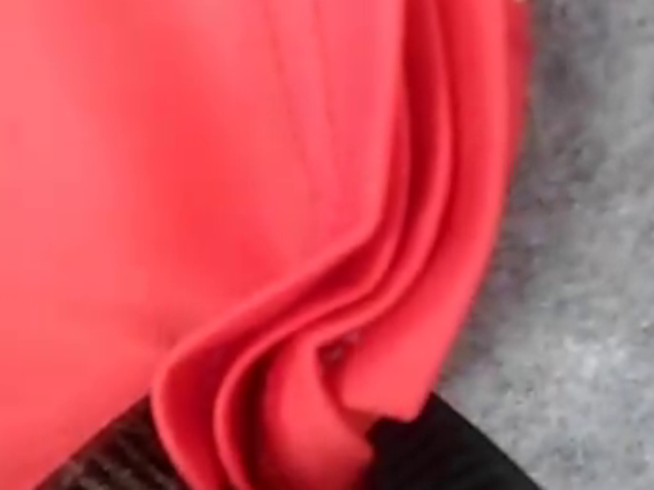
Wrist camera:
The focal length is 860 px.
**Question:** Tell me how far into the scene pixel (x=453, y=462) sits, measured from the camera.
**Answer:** 104 millimetres

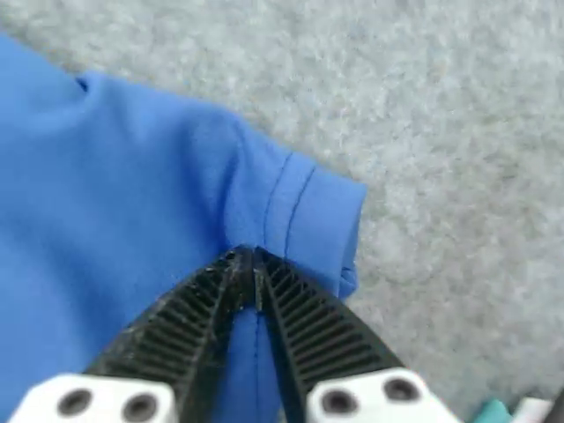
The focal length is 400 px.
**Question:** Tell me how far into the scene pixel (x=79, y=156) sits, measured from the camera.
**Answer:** 109 millimetres

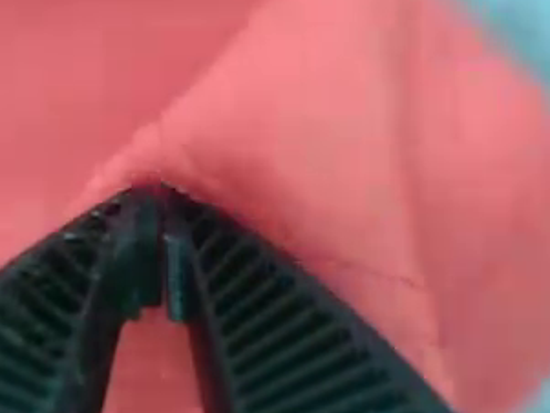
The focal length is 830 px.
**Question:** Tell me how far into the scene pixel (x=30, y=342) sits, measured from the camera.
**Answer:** 97 millimetres

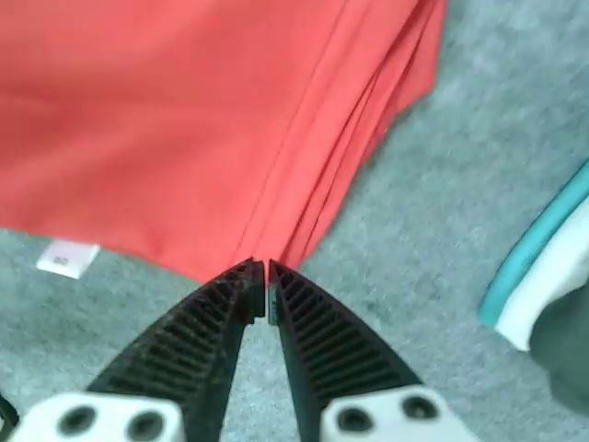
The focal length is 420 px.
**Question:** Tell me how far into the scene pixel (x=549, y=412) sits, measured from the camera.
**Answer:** 243 millimetres

